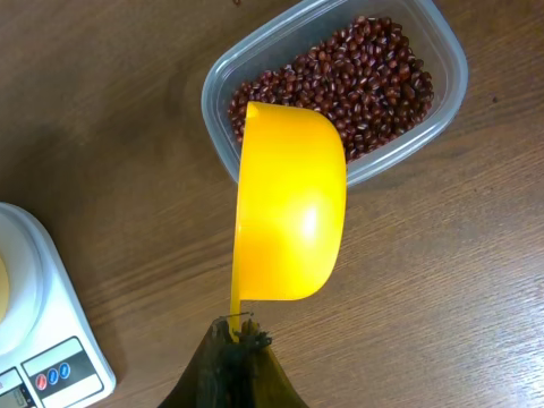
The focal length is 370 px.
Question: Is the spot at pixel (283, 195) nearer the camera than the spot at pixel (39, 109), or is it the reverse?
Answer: the spot at pixel (283, 195)

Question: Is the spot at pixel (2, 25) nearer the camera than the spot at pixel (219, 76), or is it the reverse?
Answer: the spot at pixel (219, 76)

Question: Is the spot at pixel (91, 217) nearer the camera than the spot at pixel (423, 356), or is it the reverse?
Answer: the spot at pixel (423, 356)

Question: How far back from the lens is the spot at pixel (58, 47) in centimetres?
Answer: 35.8 cm

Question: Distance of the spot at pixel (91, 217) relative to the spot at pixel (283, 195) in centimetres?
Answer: 30.3 cm

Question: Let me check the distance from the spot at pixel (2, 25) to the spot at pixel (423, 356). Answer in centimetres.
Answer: 51.9 cm

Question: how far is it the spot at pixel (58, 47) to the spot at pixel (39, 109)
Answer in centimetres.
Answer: 6.7 cm

